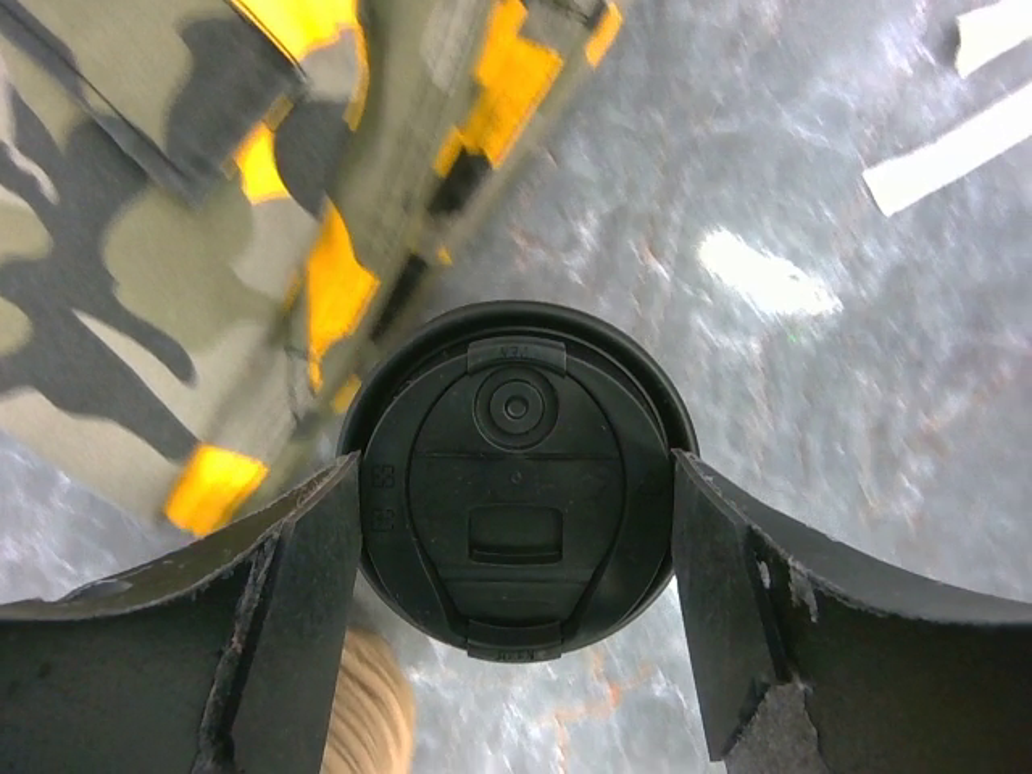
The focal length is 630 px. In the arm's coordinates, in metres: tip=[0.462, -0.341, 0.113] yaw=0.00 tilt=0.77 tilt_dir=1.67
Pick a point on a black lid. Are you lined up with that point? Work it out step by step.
Black lid: at (518, 431)
Going straight down, the gripper lands at: (518, 468)
Gap right in the picture ≈ 0.001 m
Gap up in the picture ≈ 0.011 m
Picture right, in the arm's axes = (cos(yaw), sin(yaw)) = (cos(0.00), sin(0.00)) = (1.000, 0.000)
Picture up, in the arm's axes = (-sin(yaw), cos(yaw)) = (0.000, 1.000)
Move = gap right × picture right + gap up × picture up = 0.001 × (1.000, 0.000) + 0.011 × (0.000, 1.000) = (0.001, 0.011) m
Goal = tip + move = (0.462, -0.341) + (0.001, 0.011) = (0.463, -0.330) m
Distance to move = √(0.001² + 0.011²) = 0.011 m
Lined up (within 0.02 m)? 0.011 < 0.02, so yes
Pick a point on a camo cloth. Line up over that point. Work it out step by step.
Camo cloth: at (242, 181)
Going straight down, the gripper lands at: (518, 468)
Gap right in the picture ≈ -0.094 m
Gap up in the picture ≈ 0.079 m
Picture right, in the arm's axes = (cos(yaw), sin(yaw)) = (cos(0.00), sin(0.00)) = (1.000, 0.000)
Picture up, in the arm's axes = (-sin(yaw), cos(yaw)) = (0.000, 1.000)
Move = gap right × picture right + gap up × picture up = -0.094 × (1.000, 0.000) + 0.079 × (0.000, 1.000) = (-0.094, 0.079) m
Goal = tip + move = (0.462, -0.341) + (-0.094, 0.079) = (0.368, -0.262) m
Distance to move = √((-0.094)² + 0.079²) = 0.123 m
Lined up before moving (within 0.02 m)? 0.123 ≥ 0.02, so no
